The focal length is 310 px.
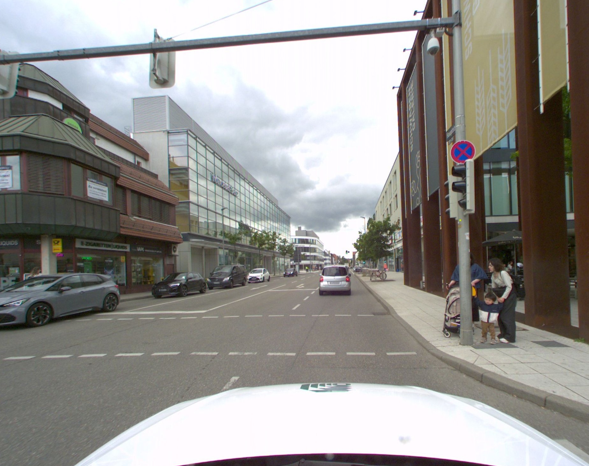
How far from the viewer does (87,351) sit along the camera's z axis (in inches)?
238

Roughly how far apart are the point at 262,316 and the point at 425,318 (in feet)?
15.4

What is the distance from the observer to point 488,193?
20905 mm

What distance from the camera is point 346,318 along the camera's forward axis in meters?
8.49

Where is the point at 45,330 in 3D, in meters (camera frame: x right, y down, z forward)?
(-6.63, 2.63, 8.68)

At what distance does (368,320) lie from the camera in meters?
7.98

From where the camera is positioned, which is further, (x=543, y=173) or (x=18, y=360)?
(x=543, y=173)

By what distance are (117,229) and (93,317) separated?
30.0ft

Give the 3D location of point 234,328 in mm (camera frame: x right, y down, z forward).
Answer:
(-1460, 2343, 7581)

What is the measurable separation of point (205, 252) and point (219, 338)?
37.4 m

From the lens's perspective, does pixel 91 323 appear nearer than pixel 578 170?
No

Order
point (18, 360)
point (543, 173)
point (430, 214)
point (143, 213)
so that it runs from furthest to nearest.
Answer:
1. point (143, 213)
2. point (430, 214)
3. point (543, 173)
4. point (18, 360)

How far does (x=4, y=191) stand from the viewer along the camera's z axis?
50.4 feet

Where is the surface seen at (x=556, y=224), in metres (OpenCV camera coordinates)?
(5.68, -0.19, 6.23)

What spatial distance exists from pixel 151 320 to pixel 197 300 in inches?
223

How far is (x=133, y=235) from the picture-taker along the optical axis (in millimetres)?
20748

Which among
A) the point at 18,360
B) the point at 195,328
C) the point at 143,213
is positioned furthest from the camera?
the point at 143,213

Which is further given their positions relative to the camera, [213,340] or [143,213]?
[143,213]

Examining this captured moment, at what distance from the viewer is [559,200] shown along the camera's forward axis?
6.27 m

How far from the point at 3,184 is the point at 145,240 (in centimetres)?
848

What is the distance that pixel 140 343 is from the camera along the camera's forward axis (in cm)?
646

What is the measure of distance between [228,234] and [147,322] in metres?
29.2

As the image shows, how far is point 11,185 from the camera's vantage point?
15.4 m
